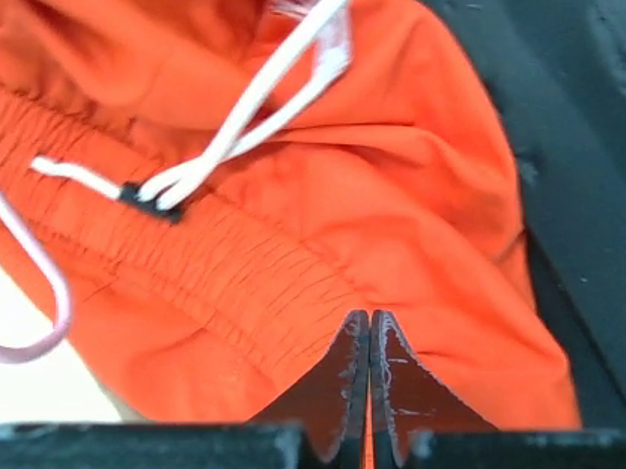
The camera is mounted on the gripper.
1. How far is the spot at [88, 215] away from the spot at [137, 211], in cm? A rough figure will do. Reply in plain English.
Estimated: 2 centimetres.
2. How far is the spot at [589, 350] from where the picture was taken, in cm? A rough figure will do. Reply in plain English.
22 centimetres from the camera.
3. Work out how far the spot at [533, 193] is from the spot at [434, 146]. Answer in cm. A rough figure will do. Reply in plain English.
Just about 4 centimetres.
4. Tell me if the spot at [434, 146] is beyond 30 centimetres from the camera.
No
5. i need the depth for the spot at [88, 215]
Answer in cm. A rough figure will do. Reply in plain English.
Looks like 25 centimetres.
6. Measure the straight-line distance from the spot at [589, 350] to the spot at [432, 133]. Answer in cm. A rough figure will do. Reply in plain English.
About 11 centimetres, straight-line.
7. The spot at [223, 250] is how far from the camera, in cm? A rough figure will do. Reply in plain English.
Close to 23 centimetres.
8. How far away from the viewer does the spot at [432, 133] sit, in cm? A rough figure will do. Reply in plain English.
Depth: 22 centimetres.
